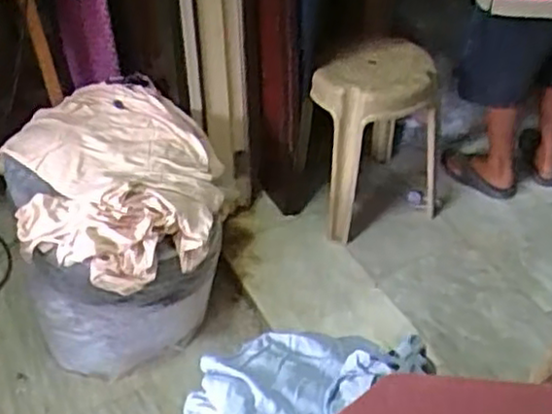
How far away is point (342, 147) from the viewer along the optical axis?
1812mm

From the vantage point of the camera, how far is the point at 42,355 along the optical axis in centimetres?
171.4

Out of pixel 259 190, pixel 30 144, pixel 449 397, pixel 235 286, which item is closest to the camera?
pixel 449 397

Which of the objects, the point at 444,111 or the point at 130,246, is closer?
the point at 130,246

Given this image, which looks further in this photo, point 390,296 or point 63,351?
point 390,296

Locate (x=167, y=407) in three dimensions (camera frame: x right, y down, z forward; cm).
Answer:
(-24.3, 45.1, 159.0)

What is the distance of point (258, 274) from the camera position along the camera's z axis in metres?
1.861

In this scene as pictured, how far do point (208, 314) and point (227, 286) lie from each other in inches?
3.39

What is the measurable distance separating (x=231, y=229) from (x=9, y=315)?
24.01 inches

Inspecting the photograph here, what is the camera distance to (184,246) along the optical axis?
1.504 metres

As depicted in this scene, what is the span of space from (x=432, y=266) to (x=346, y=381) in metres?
1.027

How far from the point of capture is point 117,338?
1597mm

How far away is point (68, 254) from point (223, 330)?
0.484m

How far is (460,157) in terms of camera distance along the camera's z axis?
205.0 centimetres

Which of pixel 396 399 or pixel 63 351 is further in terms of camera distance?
pixel 63 351

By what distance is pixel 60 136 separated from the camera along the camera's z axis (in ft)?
5.329

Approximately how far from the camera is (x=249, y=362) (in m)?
0.960

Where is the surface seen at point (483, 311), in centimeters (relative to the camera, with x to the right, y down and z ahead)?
(50.4, 25.4, 173.0)

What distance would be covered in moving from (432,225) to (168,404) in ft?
2.858

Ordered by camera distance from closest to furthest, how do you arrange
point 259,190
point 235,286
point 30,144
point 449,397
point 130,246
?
point 449,397
point 130,246
point 30,144
point 235,286
point 259,190

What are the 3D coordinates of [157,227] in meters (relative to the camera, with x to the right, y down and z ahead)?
(-0.244, 0.043, 1.460)

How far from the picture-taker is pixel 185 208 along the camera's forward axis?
4.925 ft

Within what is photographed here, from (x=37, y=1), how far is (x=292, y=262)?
35.41 inches
